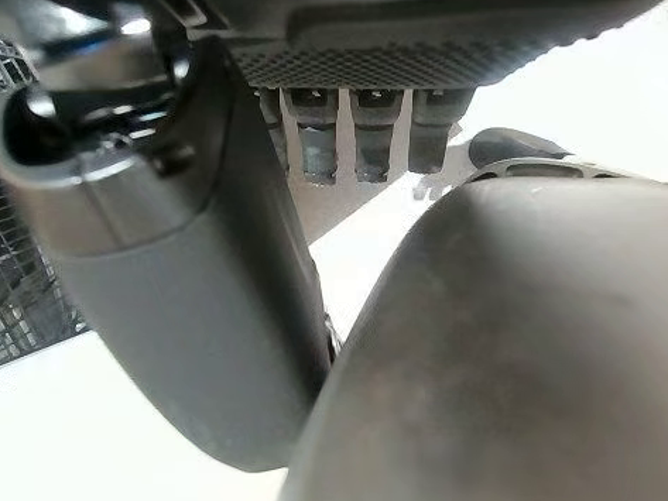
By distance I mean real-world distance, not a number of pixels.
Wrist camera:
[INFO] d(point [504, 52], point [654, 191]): 79 millimetres
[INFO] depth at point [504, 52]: 68 millimetres
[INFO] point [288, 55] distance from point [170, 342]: 48 millimetres
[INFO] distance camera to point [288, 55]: 68 millimetres
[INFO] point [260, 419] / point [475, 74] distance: 73 millimetres
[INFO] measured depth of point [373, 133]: 144 millimetres
